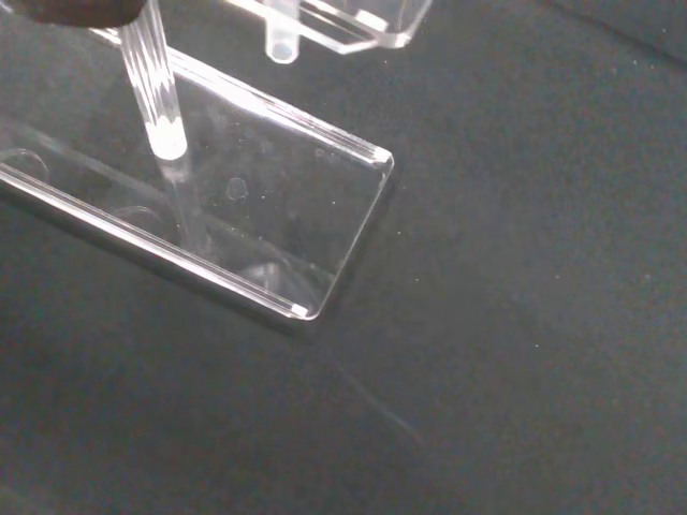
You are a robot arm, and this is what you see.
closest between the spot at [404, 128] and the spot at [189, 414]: The spot at [189, 414]
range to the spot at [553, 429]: 29.6 cm
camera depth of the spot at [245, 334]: 29.3 cm
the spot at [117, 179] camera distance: 30.8 cm
